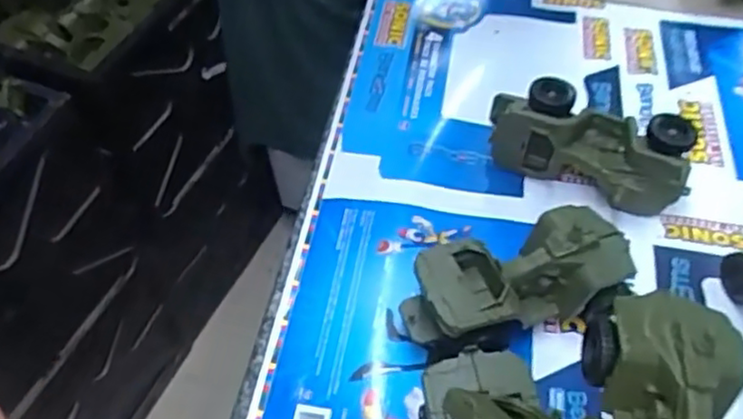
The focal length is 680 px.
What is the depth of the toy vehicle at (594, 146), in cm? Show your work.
Edges: (491, 112), (689, 173)
Real size ≈ 19.9 cm
Apparent size = √((689 - 491)² + (173 - 112)²) = 207 px
Distance = focal length × real size / apparent size = 680 × 19.9 / 207 = 65.4 cm
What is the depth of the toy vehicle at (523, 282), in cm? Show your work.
Edges: (400, 314), (628, 242)
Real size ≈ 19.6 cm
Apparent size = √((628 - 400)² + (314 - 242)²) = 239 px
Distance = focal length × real size / apparent size = 680 × 19.6 / 239 = 55.8 cm
